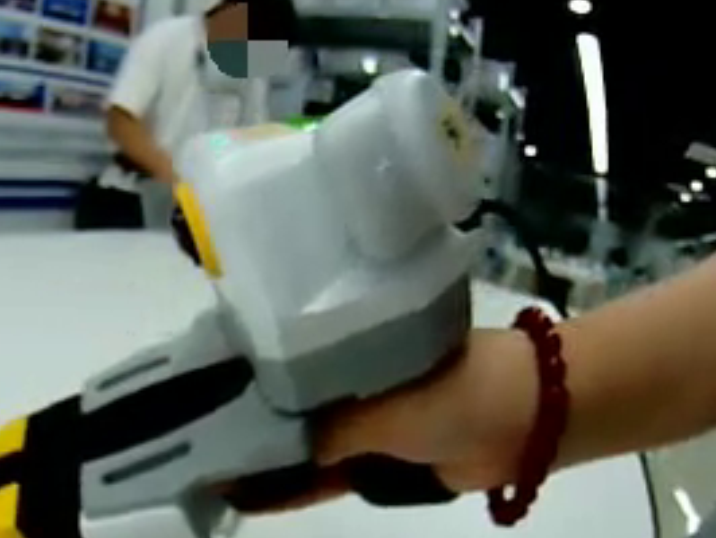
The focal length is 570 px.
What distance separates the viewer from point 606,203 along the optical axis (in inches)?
197.18

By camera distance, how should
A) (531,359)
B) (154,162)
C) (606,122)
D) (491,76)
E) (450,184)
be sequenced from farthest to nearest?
(606,122) → (491,76) → (154,162) → (531,359) → (450,184)

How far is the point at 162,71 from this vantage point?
1.48m

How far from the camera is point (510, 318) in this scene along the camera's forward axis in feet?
3.88

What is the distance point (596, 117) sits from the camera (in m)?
4.92

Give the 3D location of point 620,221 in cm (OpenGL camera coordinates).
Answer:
(249.0, 54.1, -497.7)

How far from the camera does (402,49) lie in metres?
2.90

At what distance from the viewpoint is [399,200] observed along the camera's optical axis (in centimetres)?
12.4

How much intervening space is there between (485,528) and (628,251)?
525.1 centimetres

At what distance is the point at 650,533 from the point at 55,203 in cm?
263.4

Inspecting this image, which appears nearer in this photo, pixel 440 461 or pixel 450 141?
pixel 450 141

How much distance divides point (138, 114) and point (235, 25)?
367 millimetres

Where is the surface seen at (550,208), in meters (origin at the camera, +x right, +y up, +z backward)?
(1.821, 0.617, -5.151)

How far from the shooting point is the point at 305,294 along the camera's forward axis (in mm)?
129

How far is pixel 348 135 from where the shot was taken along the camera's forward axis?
0.394 feet

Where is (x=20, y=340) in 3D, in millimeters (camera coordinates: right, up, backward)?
(-307, -58, -454)

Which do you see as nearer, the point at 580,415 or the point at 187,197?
the point at 187,197

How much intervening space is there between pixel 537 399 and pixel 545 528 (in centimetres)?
22.1

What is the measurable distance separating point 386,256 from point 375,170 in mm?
21

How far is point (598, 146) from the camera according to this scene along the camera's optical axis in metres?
4.95

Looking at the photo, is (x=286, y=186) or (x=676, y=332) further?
(x=676, y=332)

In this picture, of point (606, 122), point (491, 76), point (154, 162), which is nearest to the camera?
point (154, 162)

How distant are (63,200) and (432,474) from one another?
2.67 metres
